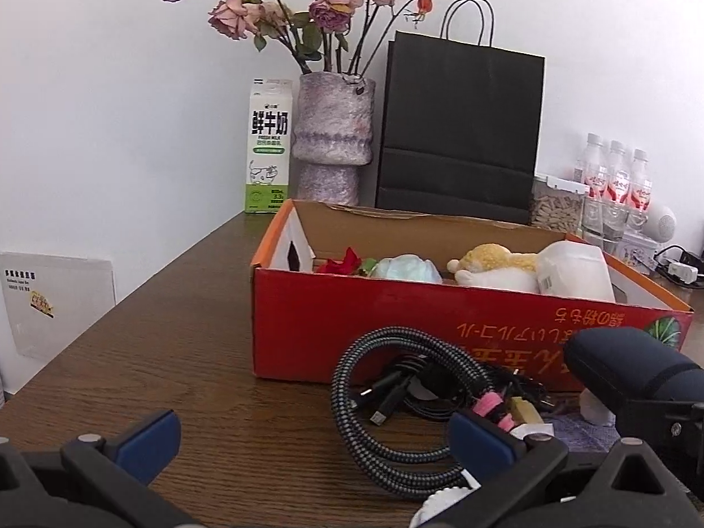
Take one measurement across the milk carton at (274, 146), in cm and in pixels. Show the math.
True size ≈ 6.9 cm
Edge pixels: (248, 145), (290, 147)
Apparent size = √((290 − 248)² + (147 − 145)²) = 42 px
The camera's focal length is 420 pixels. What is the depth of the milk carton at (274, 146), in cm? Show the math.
Distance from the camera = focal length × true size / apparent size = 420 × 6.9 / 42 = 69.0 cm
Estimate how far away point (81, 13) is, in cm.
66.0
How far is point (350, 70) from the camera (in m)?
0.58
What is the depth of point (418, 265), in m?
0.31
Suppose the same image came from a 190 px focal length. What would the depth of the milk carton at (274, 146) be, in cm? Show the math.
Distance from the camera = focal length × true size / apparent size = 190 × 6.9 / 42 = 31.2 cm
